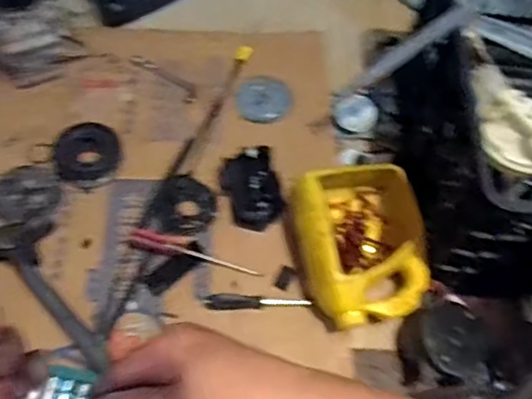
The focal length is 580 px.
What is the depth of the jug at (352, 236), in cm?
84.5
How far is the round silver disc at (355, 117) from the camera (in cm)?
101.2
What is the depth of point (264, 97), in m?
1.042
